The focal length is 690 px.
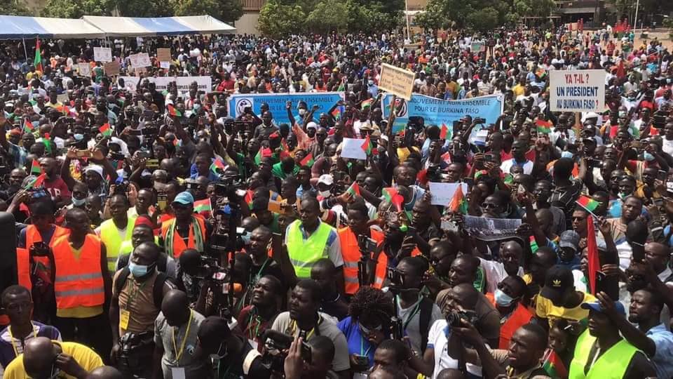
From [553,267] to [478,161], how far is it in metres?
2.60

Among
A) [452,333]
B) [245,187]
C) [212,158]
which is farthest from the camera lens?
[212,158]

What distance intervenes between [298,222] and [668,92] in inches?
445

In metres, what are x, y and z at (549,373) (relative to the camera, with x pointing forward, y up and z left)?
(3.77, -1.01, -1.17)

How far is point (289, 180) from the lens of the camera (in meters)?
6.60

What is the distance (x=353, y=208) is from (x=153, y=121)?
5.77m

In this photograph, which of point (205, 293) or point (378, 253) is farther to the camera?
point (378, 253)

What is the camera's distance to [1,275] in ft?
13.8

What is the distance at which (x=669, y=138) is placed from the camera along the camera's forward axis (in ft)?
29.8

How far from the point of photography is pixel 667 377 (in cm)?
378

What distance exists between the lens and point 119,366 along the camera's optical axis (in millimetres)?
4395

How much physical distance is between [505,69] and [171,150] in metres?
15.0

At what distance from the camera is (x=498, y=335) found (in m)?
4.07

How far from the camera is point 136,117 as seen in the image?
11.8 meters

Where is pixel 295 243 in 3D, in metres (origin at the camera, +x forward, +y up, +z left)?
(5.29, -0.42, 0.32)

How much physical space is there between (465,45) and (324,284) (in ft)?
94.3

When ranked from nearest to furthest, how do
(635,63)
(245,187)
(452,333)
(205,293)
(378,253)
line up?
(452,333), (205,293), (378,253), (245,187), (635,63)

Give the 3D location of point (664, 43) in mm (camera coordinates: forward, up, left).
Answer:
(40875, 8719, -19550)

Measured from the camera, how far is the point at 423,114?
456 inches

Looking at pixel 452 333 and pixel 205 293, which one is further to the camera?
pixel 205 293

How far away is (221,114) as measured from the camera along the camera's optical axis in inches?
488

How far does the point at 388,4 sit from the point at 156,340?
46.7 metres

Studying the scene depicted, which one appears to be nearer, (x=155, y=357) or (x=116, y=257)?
(x=155, y=357)
